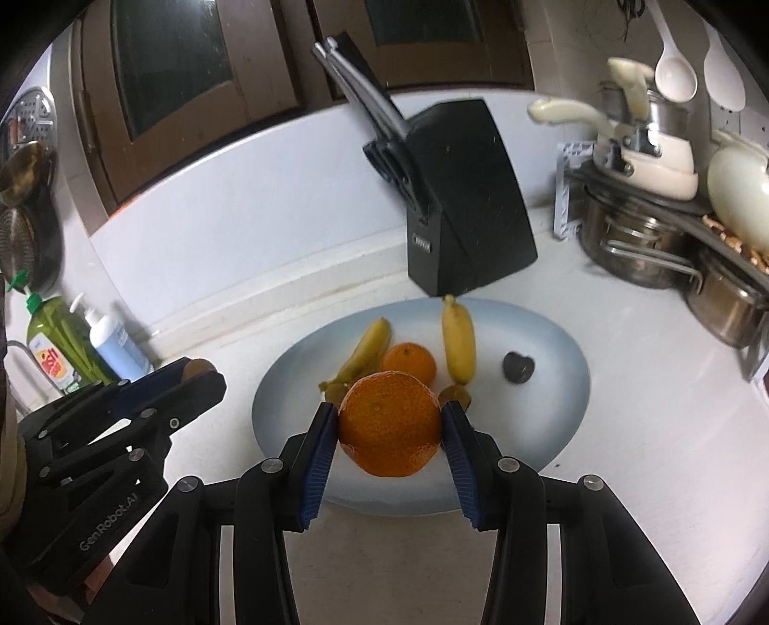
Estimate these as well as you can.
Q: From the camera's view, to reach the pale blue plate at (532, 419), which way must the large round orange at (388, 413) travel horizontally?
A: right
Q: Quick check: is the large round orange at (388, 413) more than 2.2 cm wide?
A: yes
Q: Which way, closer to the camera or farther from it, must the black knife block at (471, 237) be carried to arrive at the large round orange at (388, 413)?
A: closer
